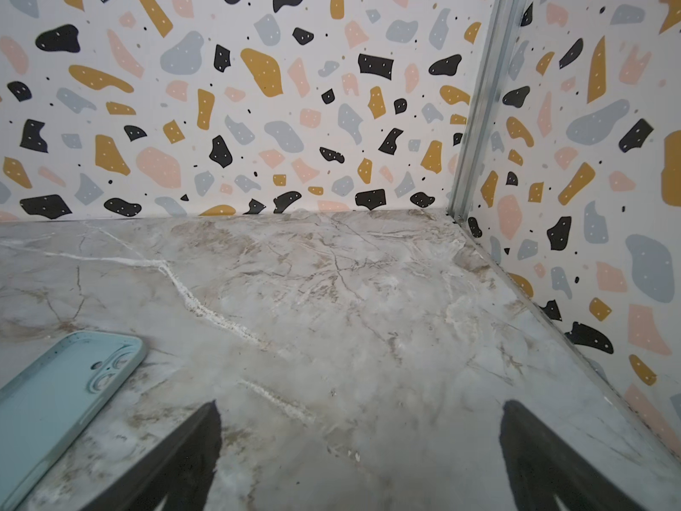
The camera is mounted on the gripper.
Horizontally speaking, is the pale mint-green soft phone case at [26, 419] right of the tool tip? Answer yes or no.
no
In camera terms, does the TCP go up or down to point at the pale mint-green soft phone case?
down
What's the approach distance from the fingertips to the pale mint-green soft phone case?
63 millimeters
